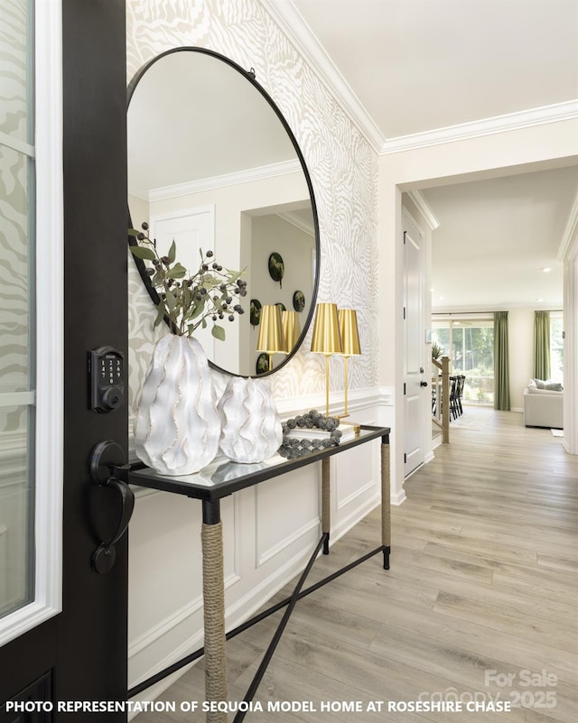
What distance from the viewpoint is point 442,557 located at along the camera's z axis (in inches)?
92.1

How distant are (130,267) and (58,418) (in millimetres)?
651

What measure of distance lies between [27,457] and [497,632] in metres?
1.78

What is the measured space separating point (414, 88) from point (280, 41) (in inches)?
38.7

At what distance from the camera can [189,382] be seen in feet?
3.81

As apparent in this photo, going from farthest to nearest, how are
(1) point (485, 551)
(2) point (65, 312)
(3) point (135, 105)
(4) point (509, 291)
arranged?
(4) point (509, 291), (1) point (485, 551), (3) point (135, 105), (2) point (65, 312)

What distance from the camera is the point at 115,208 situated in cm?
89

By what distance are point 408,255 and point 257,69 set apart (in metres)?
2.51

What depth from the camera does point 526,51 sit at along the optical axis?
233 centimetres

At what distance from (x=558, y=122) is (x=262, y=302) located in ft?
8.10

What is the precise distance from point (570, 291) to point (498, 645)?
4.94 meters

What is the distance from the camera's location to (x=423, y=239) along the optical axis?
15.4ft

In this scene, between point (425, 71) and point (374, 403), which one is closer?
point (425, 71)

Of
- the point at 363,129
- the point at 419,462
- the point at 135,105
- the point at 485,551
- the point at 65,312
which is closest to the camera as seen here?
the point at 65,312

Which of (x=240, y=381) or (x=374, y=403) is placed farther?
(x=374, y=403)

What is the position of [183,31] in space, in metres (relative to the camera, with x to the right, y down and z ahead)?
(-0.35, -1.09, 1.48)

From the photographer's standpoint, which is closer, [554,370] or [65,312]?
[65,312]

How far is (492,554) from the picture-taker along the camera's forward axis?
239cm

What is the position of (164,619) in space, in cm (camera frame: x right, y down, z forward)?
(-39, 81, 140)

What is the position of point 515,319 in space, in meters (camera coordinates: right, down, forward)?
(5.80, -1.09, 11.45)

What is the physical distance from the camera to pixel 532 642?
163 cm

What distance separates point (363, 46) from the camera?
227 centimetres

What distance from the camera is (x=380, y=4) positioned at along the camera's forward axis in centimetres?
200
